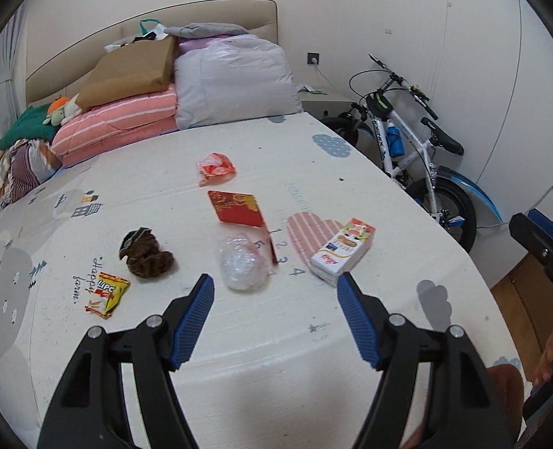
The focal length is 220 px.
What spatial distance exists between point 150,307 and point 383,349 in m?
0.340

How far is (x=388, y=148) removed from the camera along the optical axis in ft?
3.087

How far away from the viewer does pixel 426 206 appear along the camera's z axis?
833 mm

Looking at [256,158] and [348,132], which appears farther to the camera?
[348,132]

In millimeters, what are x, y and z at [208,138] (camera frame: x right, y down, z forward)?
(-227, -289, 679)

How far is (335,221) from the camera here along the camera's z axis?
42.9 centimetres

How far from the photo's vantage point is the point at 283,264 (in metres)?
0.362

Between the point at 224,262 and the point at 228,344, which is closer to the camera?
the point at 228,344

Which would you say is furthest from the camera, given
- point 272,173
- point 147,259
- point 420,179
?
point 420,179

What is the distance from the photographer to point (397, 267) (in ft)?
1.141

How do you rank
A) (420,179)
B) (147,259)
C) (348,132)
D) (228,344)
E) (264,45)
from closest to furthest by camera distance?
(228,344) → (147,259) → (264,45) → (420,179) → (348,132)

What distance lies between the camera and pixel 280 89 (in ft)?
2.421

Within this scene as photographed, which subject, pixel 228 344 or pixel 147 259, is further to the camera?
pixel 147 259

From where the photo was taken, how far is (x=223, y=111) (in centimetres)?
72.3

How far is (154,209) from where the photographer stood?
1.445 ft

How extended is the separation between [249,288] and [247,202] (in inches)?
5.34

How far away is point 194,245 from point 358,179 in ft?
1.351

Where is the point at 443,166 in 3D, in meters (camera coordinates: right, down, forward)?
(0.715, -0.243, 0.728)

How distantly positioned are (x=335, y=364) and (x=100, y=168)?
2.754ft

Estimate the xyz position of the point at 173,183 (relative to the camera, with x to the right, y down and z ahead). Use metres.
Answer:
(-0.255, -0.100, 0.501)

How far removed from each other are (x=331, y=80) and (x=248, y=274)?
1589mm

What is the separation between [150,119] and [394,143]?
106.1 cm

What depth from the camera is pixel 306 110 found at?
111.6 cm
